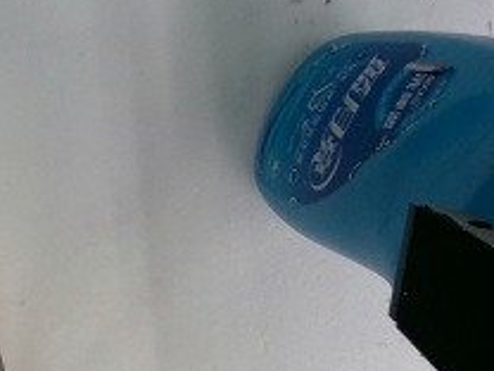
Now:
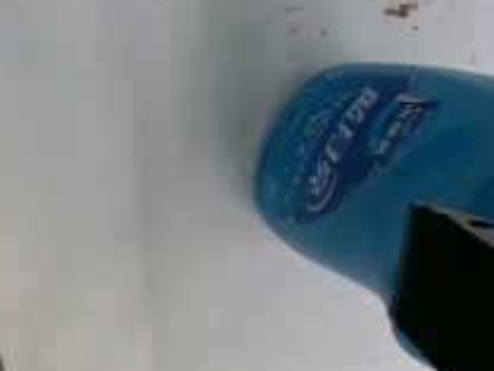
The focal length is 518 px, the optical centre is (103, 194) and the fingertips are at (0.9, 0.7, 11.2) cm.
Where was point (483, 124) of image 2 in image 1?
out of view
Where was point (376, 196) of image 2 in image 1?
[383, 174]
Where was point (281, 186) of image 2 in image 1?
[283, 165]
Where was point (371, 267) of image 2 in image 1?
[377, 249]
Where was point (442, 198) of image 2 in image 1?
[454, 175]
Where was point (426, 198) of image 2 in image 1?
[438, 174]
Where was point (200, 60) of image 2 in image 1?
[198, 33]
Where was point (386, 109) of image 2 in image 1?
[395, 79]
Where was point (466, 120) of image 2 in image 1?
[483, 87]
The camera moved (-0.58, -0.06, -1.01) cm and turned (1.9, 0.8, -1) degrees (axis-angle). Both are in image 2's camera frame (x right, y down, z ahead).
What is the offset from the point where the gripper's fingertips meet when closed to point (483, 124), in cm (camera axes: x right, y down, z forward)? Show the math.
Match in image 1: out of view, so can't triangulate
Depth by eye ≈ 13.4 cm
Right of the camera = (x − centre x) × depth ÷ focal length = (483 − 103) × 13.4 ÷ 518 = 9.8 cm
Down from the camera = (y − centre y) × depth ÷ focal length = (124 − 194) × 13.4 ÷ 518 = -1.8 cm
From the fingertips = (right, down, depth) − fingertips = (9.8, -1.8, 13.4) − (0.9, 0.7, 11.2) = (8.9, -2.5, 2.2) cm
If I closed now, would that point be between the fingertips? no
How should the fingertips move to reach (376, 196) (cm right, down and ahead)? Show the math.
Match in image 1: (383, 174)
Lens distortion: small
Corrected for the turn = (383, 174) rotated by (-1.9, -0.8, 1) degrees = (374, 196)
Parallax in x = 374 − 376 = -2 px, too small to triangulate
Depth by eye ≈ 16.5 cm
Right of the camera = (x − centre x) × depth ÷ focal length = (376 − 103) × 16.5 ÷ 518 = 8.7 cm
Down from the camera = (y − centre y) × depth ÷ focal length = (196 − 194) × 16.5 ÷ 518 = 0.1 cm
From the fingertips = (right, down, depth) − fingertips = (8.7, 0.1, 16.5) − (0.9, 0.7, 11.2) = (7.8, -0.6, 5.3) cm
If I closed now, would that point be between the fingertips? no
